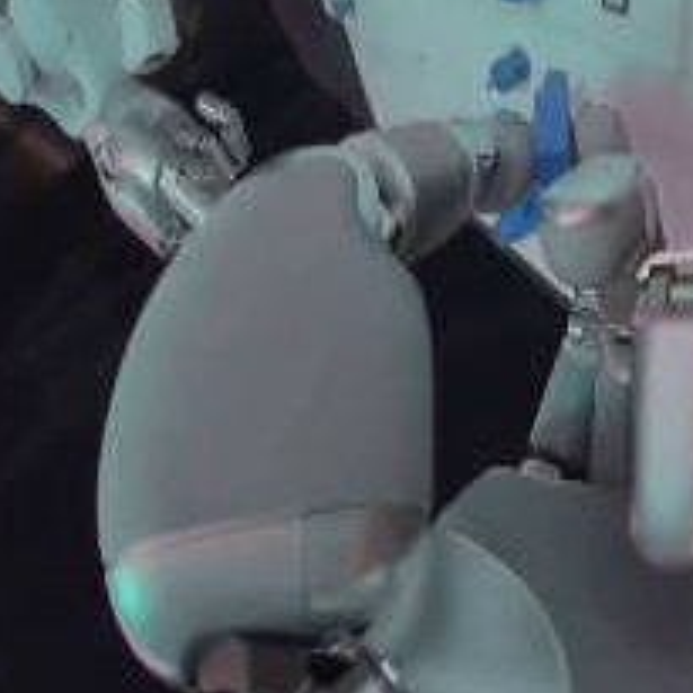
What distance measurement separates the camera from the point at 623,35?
0.376ft

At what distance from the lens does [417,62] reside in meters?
0.277

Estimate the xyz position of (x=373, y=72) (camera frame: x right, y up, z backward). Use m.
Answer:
(0.015, 0.185, -0.365)

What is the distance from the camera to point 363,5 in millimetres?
284

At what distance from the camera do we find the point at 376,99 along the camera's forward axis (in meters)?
0.392

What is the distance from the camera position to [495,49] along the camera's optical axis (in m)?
0.195

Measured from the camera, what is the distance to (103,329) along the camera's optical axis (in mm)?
1009

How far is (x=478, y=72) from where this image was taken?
220 mm

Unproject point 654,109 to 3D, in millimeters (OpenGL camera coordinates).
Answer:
(108, 66, -128)

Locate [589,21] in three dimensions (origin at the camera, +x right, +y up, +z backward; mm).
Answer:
(81, 90, -125)

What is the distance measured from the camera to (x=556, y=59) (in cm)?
16.0

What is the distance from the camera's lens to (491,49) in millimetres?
197
